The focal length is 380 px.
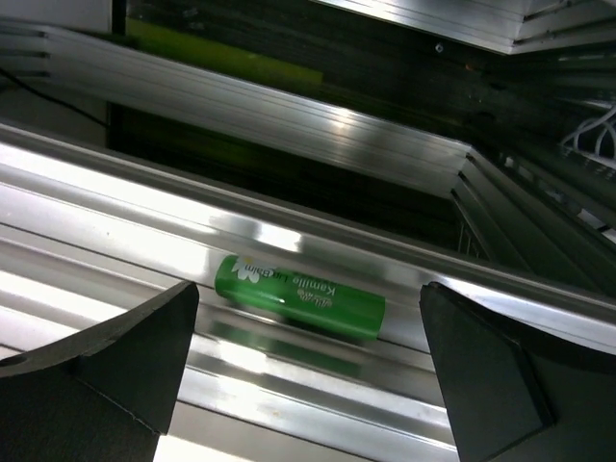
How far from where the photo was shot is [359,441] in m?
0.155

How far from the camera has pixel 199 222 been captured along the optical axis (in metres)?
0.160

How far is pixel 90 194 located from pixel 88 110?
2.551 feet

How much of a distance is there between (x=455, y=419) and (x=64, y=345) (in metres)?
0.109

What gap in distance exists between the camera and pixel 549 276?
296 mm

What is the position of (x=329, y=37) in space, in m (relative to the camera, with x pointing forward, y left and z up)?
(0.798, -0.031, 0.421)

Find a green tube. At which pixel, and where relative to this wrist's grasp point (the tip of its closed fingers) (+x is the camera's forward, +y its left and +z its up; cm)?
(300, 296), offset (-0.2, 0.3, -0.2)

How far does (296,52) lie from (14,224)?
760 millimetres

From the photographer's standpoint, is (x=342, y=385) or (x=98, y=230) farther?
(x=98, y=230)

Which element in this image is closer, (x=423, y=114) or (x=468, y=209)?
(x=468, y=209)

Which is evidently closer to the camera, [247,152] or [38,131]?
[38,131]

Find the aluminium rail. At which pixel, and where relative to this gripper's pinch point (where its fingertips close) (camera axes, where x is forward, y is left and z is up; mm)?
[404,250], offset (11, -41, 15)

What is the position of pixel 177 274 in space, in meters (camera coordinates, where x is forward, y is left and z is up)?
(0.168, 0.061, -0.017)

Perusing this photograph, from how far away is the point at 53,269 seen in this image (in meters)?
0.157

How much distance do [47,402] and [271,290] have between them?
3.49 inches

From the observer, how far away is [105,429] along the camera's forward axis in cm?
8.3

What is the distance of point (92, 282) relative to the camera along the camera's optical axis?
15.6cm

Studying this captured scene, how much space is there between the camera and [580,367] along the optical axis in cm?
6.5

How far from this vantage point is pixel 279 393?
154 mm
